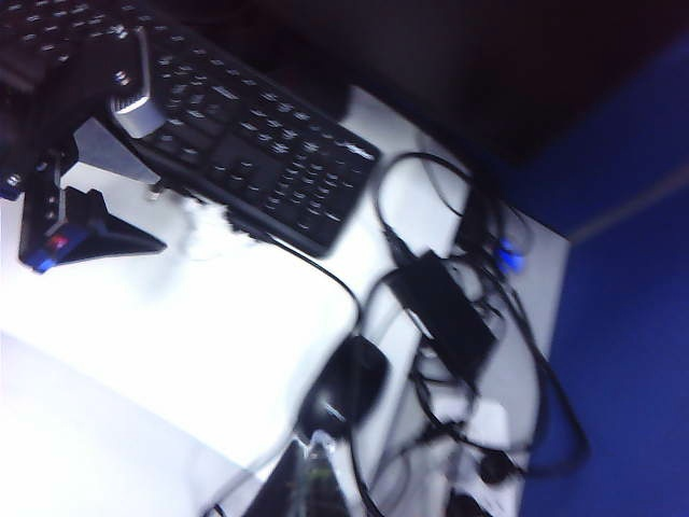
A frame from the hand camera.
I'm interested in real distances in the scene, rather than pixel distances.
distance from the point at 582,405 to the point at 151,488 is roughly 43.8 centimeters
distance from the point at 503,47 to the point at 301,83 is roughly 26.0 centimeters
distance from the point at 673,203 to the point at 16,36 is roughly 72.3 centimeters
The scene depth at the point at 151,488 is 42.3 centimeters.
